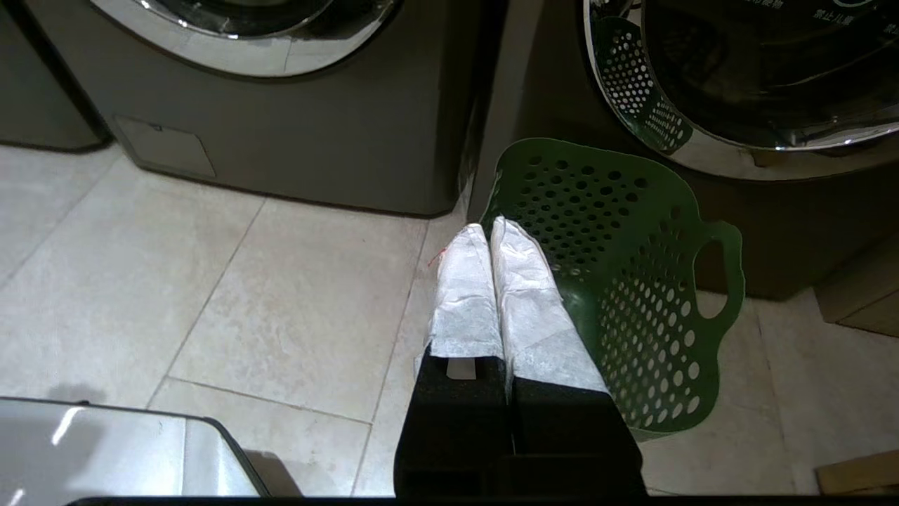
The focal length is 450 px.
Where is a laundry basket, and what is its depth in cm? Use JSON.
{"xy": [600, 202], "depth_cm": 70.2}
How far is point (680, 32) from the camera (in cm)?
51.2
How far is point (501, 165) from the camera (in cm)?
64.0
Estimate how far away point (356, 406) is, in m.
0.714
